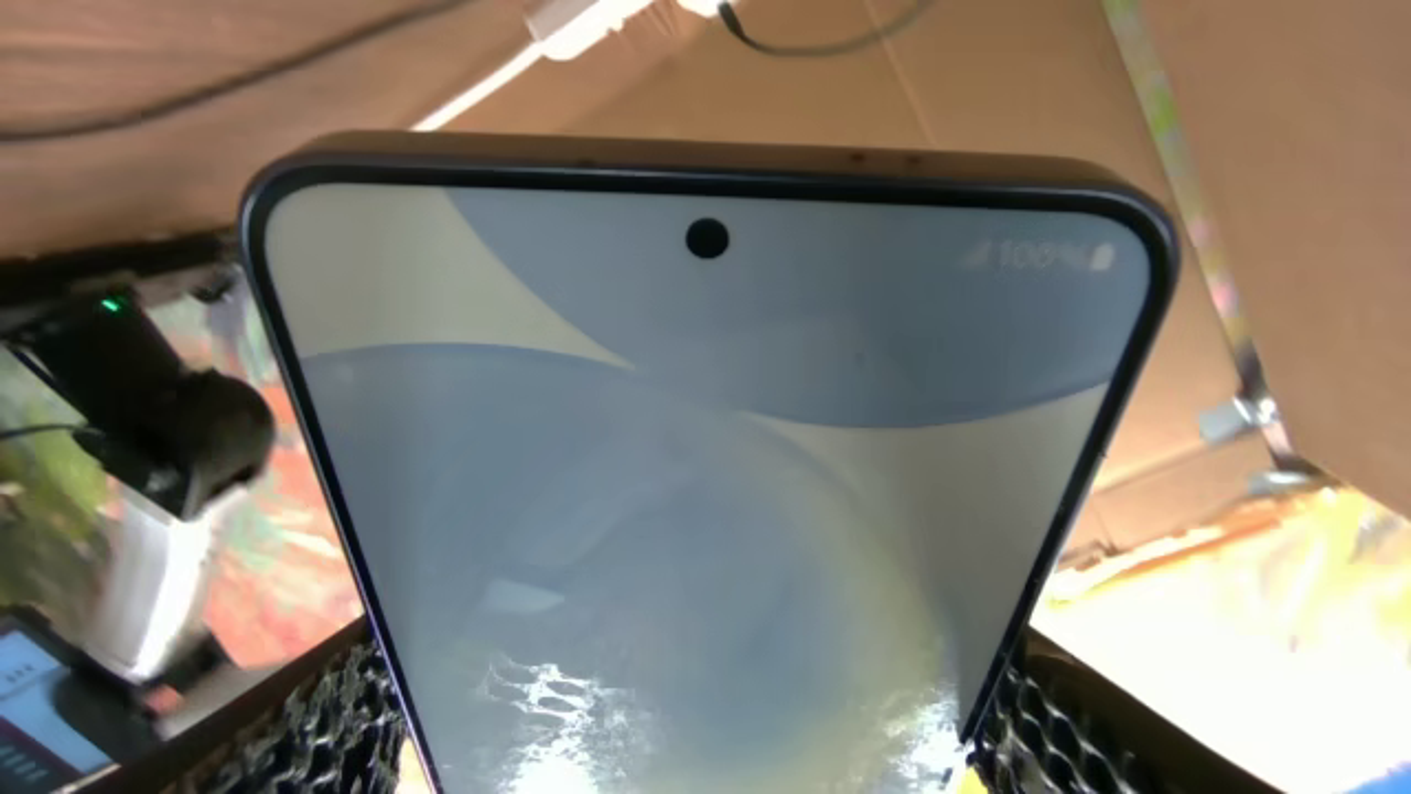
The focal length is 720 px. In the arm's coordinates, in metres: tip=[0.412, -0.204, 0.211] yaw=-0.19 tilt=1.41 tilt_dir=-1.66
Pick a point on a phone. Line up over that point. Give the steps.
Phone: at (713, 382)
Spot straight below the gripper: (700, 652)
Gap right in the picture ≈ 0.023 m
Gap up in the picture ≈ 0.021 m
Picture right, in the arm's axes = (cos(yaw), sin(yaw)) = (cos(-0.19), sin(-0.19)) = (0.982, -0.189)
Picture up, in the arm's axes = (-sin(yaw), cos(yaw)) = (0.189, 0.982)
Move = gap right × picture right + gap up × picture up = 0.023 × (0.982, -0.189) + 0.021 × (0.189, 0.982) = (0.027, 0.016) m
Target = tip + move = (0.412, -0.204) + (0.027, 0.016) = (0.439, -0.188) m
Length of the move = √(0.027² + 0.016²) = 0.031 m
Lined up before the move (within 0.02 m)? 0.031 ≥ 0.02, so no
